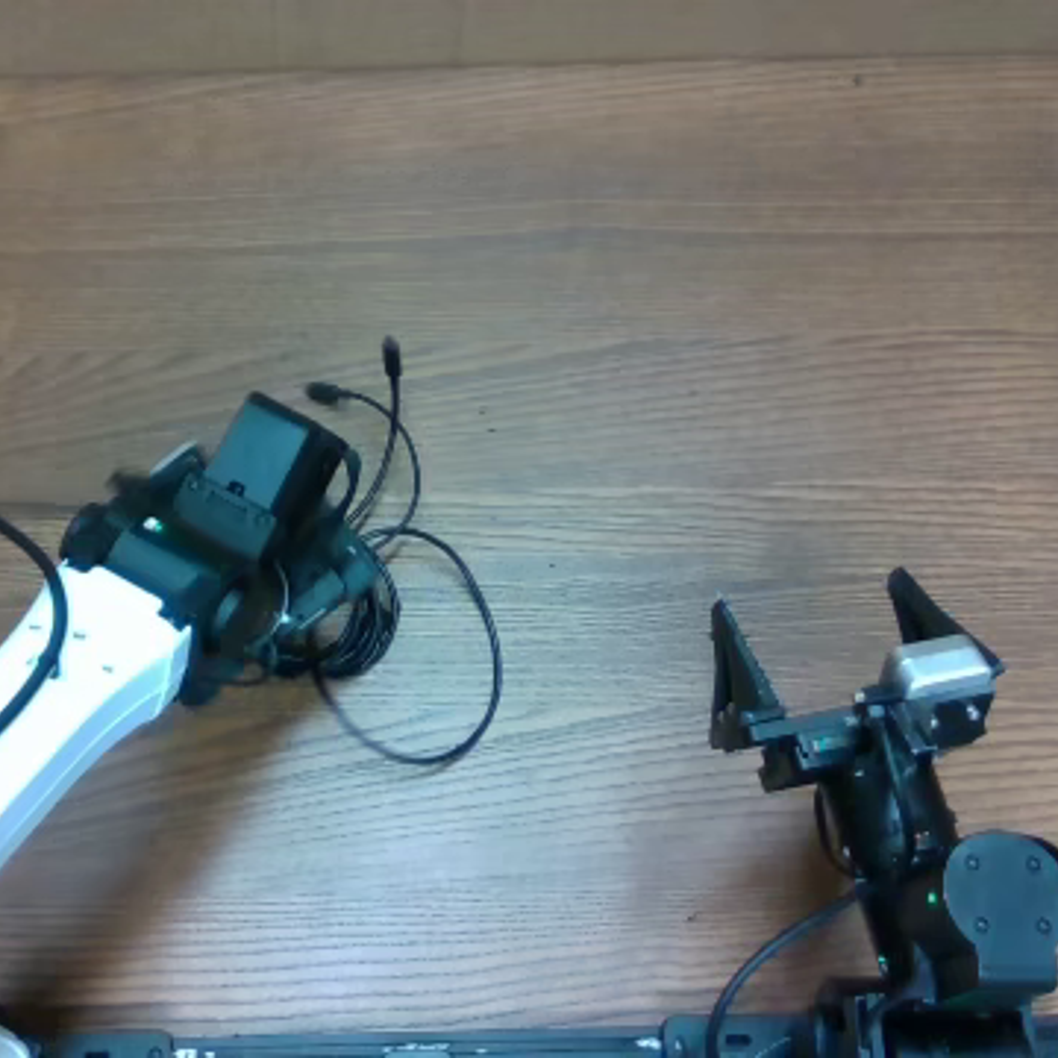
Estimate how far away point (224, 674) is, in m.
0.746
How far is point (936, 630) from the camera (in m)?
0.709
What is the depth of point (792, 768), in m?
0.679
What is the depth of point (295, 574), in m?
0.746
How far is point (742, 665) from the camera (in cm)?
70.8
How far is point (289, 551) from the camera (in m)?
0.747
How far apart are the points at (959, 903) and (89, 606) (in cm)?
39.6
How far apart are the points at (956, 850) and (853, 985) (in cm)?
14.6
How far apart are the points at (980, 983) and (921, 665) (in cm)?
21.1
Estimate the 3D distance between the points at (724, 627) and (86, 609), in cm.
36.9
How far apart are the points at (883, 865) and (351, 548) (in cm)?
32.2
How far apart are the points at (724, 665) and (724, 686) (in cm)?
1.1
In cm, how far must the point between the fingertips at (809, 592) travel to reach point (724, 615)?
5.4
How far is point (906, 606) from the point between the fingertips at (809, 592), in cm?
5.4
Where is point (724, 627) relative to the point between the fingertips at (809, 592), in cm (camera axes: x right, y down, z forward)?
-5.1, 1.9, -1.2
